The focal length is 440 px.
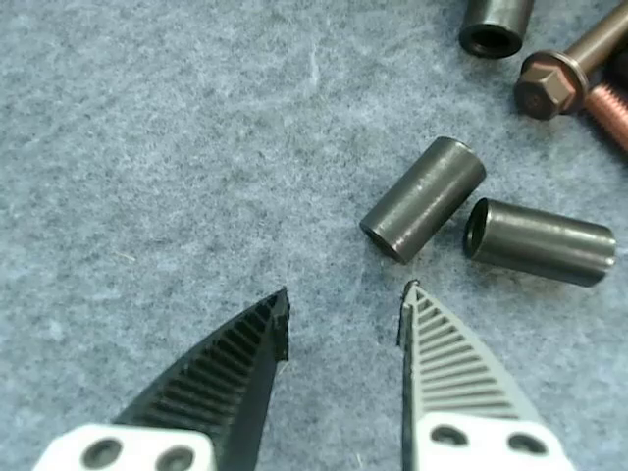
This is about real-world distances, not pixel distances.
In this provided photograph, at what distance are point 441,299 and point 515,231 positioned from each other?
0.03 m

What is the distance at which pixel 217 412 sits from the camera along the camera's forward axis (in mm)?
85

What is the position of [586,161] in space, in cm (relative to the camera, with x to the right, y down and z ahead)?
(8.1, -2.2, 13.2)

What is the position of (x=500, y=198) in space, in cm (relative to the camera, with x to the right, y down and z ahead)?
(5.6, -1.1, 13.3)

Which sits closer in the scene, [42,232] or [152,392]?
[152,392]

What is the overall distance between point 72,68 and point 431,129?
0.379 ft

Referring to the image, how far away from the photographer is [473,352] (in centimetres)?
9.7

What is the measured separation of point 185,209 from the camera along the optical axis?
13.8 centimetres

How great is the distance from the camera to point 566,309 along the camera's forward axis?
12.9 centimetres

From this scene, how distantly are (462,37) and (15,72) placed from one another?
142mm

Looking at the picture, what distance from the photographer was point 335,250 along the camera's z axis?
0.440ft

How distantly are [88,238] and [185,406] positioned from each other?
0.252ft

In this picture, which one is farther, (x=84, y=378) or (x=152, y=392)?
(x=84, y=378)

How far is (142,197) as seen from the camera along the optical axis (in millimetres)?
139

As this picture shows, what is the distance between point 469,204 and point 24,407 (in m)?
0.15

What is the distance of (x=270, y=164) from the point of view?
0.14 meters

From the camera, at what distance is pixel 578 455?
126mm

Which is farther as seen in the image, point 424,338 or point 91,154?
point 91,154

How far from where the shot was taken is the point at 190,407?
8.6cm

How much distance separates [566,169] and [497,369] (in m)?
0.07

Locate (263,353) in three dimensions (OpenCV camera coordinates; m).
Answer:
(-0.012, 0.029, 0.108)
